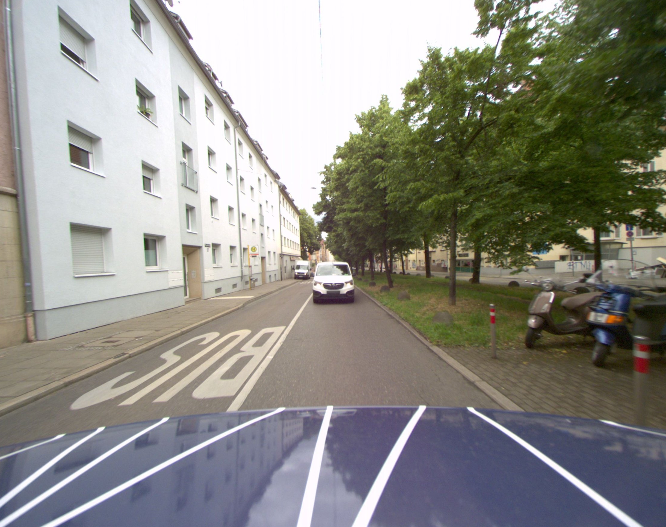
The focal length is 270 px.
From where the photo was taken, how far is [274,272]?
3196 cm

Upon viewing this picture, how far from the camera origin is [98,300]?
784cm

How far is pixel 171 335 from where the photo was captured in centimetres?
722

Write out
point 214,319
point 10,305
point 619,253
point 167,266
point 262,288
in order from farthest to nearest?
point 619,253 > point 262,288 > point 167,266 > point 214,319 > point 10,305

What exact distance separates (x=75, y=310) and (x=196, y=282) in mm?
6993

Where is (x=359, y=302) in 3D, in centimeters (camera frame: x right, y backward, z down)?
(112, -1201, 171)

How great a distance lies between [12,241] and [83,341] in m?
2.73

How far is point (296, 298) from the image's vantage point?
15189mm

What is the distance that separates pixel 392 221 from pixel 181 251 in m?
10.4

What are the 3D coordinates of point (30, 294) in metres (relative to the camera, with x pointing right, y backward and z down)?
(-7.03, -6.26, 0.73)

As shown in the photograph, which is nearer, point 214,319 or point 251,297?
point 214,319

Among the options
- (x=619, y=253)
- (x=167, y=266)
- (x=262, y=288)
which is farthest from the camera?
(x=619, y=253)

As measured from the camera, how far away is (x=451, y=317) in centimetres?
758

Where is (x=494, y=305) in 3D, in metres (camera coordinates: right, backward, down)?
(5.06, -8.64, 1.32)

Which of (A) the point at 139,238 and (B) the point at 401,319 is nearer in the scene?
(B) the point at 401,319

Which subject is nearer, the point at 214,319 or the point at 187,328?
the point at 187,328

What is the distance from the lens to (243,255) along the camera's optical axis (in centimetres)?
2097

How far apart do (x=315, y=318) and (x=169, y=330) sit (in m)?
4.30

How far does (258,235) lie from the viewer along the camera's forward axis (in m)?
25.5

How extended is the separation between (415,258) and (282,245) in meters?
37.1

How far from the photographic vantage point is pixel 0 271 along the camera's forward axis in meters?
5.88

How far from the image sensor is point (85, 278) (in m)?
7.78

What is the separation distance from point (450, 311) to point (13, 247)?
1097 centimetres
